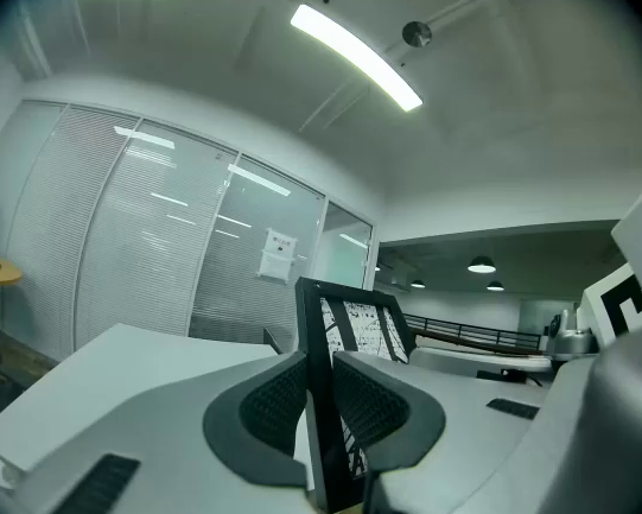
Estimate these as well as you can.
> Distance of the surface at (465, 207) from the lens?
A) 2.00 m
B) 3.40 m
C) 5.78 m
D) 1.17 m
A)
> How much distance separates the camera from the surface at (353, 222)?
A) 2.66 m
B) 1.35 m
A)
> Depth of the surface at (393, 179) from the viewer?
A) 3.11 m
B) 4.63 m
A)
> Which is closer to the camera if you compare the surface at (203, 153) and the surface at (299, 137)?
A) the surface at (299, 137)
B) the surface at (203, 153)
B)
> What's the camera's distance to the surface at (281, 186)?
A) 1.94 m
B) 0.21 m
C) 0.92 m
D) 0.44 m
A)
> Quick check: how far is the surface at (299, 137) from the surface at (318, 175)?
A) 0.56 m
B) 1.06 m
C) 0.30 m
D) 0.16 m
A)
